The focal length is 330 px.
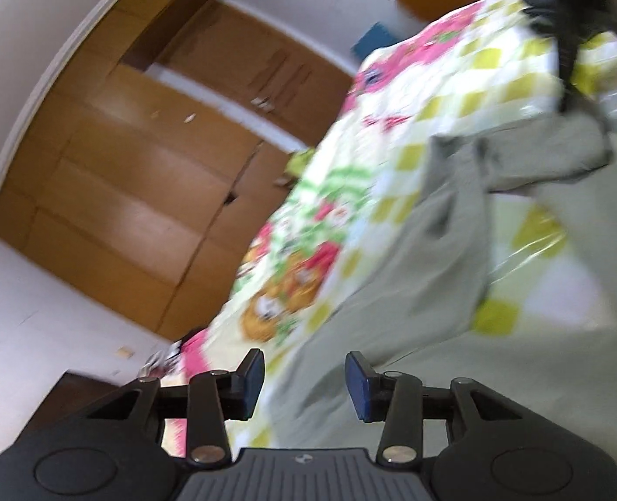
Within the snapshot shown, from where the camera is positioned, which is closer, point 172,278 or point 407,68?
point 407,68

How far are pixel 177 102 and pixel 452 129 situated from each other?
214.1 centimetres

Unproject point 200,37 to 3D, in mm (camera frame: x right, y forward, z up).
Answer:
(-987, 2453, 2015)

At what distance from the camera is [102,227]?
2.001 metres

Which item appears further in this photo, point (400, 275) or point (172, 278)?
point (172, 278)

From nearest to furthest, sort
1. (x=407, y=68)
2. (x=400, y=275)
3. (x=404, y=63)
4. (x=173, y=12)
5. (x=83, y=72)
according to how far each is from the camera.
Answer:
1. (x=400, y=275)
2. (x=407, y=68)
3. (x=404, y=63)
4. (x=83, y=72)
5. (x=173, y=12)

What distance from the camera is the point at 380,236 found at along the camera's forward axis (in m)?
0.511

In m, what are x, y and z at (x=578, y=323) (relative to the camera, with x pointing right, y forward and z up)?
(0.192, 0.167, -0.046)

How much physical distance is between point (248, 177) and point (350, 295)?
1911mm

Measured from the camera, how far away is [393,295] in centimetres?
36.2

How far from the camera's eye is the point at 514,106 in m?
0.343

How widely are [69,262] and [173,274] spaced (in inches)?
33.91

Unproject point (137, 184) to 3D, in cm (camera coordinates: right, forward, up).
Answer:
(-118.7, 203.6, 48.6)

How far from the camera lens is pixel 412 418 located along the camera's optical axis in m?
0.072

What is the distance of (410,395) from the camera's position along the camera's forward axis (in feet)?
0.278

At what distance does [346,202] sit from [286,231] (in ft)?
1.283

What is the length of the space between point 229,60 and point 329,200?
97.55 inches

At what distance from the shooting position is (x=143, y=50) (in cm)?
211.4

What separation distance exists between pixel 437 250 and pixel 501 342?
5.69 inches

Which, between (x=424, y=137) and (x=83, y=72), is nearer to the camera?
(x=424, y=137)

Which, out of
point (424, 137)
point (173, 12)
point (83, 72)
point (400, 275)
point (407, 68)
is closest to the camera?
point (400, 275)

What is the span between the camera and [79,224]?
1.946 m

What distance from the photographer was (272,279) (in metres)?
0.807
